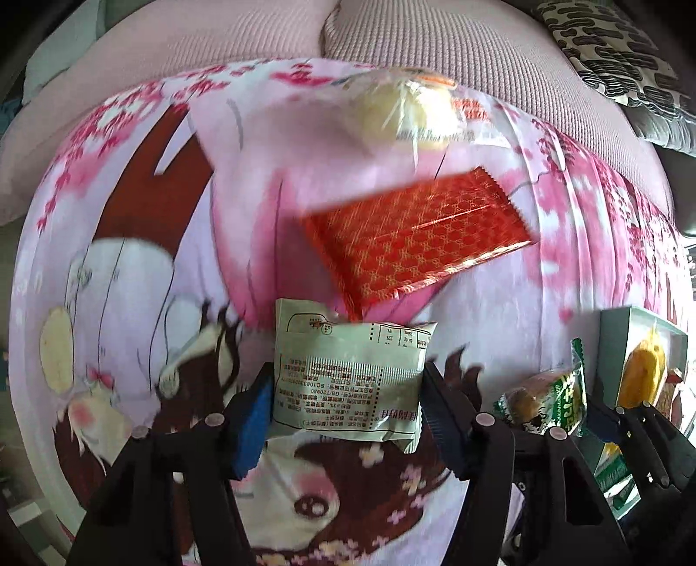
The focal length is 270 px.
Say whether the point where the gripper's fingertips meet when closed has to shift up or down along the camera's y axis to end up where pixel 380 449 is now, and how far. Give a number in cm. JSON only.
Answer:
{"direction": "down", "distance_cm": 3.8}

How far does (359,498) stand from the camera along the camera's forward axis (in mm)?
111

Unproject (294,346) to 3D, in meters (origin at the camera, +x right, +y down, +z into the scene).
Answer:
(-0.019, 0.017, 0.094)

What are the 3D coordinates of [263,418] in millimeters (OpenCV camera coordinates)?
(-30, 42, 85)

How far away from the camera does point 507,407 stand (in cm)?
11.4

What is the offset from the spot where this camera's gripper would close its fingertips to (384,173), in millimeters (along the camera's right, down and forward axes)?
(21, -102, 1)

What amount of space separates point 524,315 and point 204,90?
262mm

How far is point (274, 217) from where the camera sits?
0.407ft

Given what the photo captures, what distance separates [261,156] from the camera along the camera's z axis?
126mm

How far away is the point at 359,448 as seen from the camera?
0.115 metres

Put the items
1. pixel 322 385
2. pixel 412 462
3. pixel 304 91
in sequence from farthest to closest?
pixel 304 91, pixel 412 462, pixel 322 385

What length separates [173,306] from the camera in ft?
0.368

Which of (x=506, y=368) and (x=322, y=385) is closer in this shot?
(x=322, y=385)

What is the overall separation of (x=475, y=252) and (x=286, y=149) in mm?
113

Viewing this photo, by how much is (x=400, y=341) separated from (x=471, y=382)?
5.6 centimetres

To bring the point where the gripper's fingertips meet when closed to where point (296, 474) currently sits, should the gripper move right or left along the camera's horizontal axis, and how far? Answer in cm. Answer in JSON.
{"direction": "left", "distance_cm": 2.5}

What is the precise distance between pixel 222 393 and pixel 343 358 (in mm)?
65

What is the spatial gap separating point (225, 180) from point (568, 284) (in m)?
0.222

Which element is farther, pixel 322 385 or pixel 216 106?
pixel 216 106

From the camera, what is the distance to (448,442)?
71 mm

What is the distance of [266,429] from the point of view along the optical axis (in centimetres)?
8.6

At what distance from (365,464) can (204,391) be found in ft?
0.285

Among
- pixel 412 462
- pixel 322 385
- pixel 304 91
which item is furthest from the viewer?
pixel 304 91

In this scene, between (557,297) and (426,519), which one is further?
(557,297)

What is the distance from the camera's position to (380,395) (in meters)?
0.096

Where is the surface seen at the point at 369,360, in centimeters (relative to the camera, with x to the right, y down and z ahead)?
(0.8, 2.2, 9.6)

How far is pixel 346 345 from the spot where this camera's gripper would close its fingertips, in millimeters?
40
